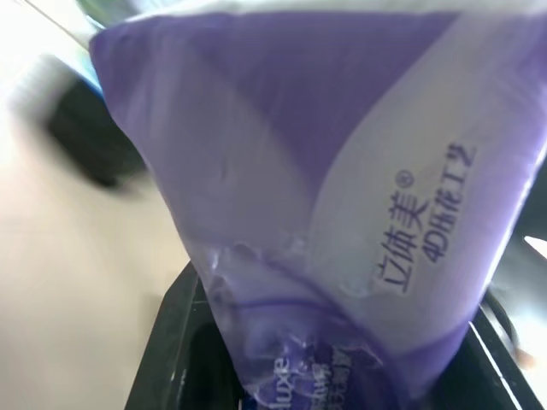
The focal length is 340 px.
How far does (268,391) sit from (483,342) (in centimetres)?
4.1

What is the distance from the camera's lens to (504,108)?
51 mm

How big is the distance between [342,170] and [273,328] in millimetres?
31

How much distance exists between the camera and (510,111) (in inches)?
2.01

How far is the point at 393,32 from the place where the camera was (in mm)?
51

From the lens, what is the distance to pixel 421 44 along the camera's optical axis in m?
0.05

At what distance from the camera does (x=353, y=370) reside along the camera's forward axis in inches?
2.38

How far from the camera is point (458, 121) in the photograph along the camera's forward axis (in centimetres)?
5.3

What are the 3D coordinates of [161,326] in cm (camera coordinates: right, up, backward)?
(-2.0, -2.2, -6.0)

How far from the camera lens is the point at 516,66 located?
4.9 centimetres

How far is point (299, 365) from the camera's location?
0.06 metres

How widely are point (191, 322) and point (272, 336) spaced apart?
15 millimetres

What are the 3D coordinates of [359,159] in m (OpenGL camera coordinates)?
(0.015, 0.008, -0.059)

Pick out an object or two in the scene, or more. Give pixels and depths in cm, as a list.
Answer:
- pack (342, 171): 6.0 cm
